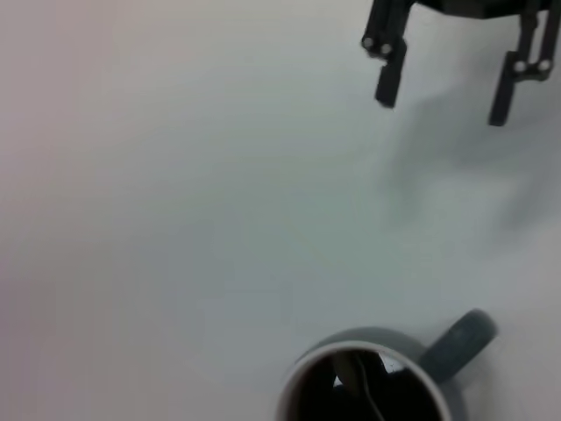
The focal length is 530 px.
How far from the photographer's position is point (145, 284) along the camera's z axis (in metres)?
0.369

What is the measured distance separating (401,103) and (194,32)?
167 mm

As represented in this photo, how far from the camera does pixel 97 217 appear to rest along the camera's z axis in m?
0.393

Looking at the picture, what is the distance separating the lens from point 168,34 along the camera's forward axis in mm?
409

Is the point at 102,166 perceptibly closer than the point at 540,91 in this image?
No

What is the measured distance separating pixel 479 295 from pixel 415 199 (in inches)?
2.60

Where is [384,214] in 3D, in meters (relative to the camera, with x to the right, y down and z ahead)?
(0.068, 0.001, 0.329)

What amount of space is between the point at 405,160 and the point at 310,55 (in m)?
0.101

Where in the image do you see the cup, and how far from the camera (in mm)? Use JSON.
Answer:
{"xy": [386, 381], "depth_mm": 292}

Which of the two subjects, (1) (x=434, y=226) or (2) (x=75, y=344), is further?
(2) (x=75, y=344)

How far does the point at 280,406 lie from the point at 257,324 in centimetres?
10.1

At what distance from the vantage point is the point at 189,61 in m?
0.398

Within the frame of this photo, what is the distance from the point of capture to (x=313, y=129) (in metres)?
0.356

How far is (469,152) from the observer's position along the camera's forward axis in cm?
32.2

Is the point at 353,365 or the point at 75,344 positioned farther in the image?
the point at 75,344

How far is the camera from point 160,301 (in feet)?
1.191

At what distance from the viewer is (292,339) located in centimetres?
33.0

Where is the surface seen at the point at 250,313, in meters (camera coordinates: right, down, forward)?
(-0.016, 0.065, 0.342)
